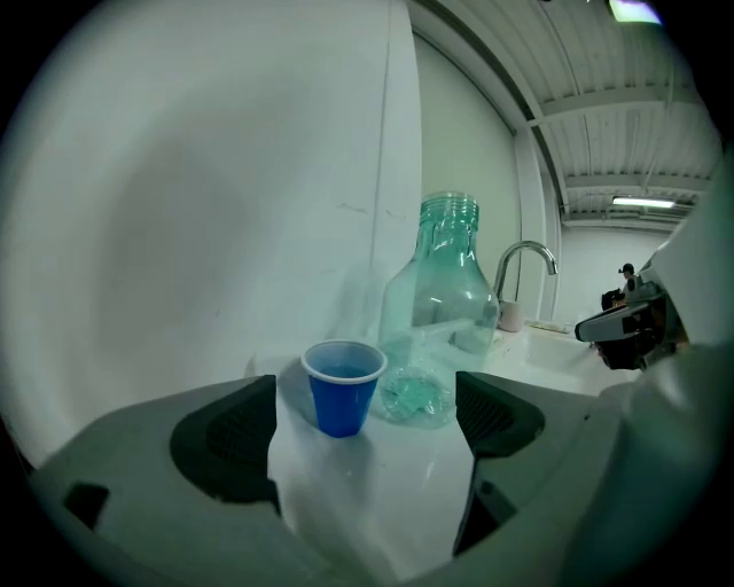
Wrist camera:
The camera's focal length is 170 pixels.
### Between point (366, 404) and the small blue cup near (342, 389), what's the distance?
Best guess: 3.5 cm.

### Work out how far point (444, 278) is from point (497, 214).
approx 100.3 cm

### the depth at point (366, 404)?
13.3 cm or so.

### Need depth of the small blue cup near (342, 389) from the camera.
11.7 cm, roughly.

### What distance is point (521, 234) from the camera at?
107.3 cm.

